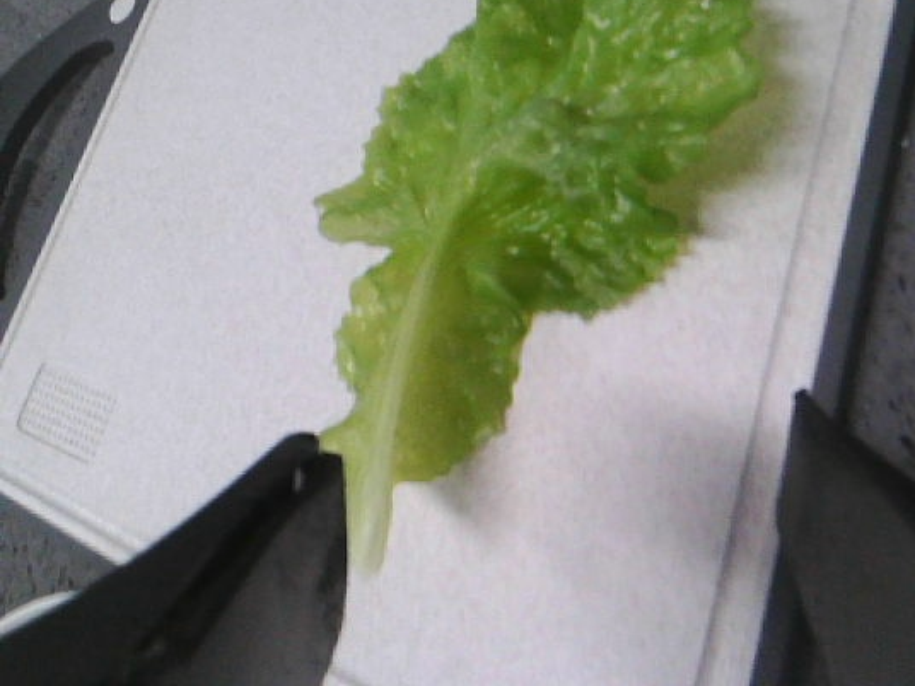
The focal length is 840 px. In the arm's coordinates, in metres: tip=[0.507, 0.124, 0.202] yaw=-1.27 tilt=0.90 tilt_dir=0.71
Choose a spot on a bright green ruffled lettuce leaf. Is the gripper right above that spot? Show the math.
Bright green ruffled lettuce leaf: at (518, 152)
Going straight down, the gripper lands at: (727, 542)
Error right in the image ≈ -0.035 m
Error up in the image ≈ 0.093 m
Image right, in the arm's axes = (cos(yaw), sin(yaw)) = (cos(-1.27), sin(-1.27)) = (0.296, -0.955)
Image up, in the arm's axes = (-sin(yaw), cos(yaw)) = (0.955, 0.296)
Move = error right * image right + error up * image up = -0.035 * (0.296, -0.955) + 0.093 * (0.955, 0.296) = (0.078, 0.061) m
Goal = tip + move = (0.507, 0.124) + (0.078, 0.061) = (0.585, 0.185) m
Distance to move = sqrt(0.078^2 + 0.061^2) = 0.099 m
Lined up (within 0.02 m)? 0.099 >= 0.02, so no
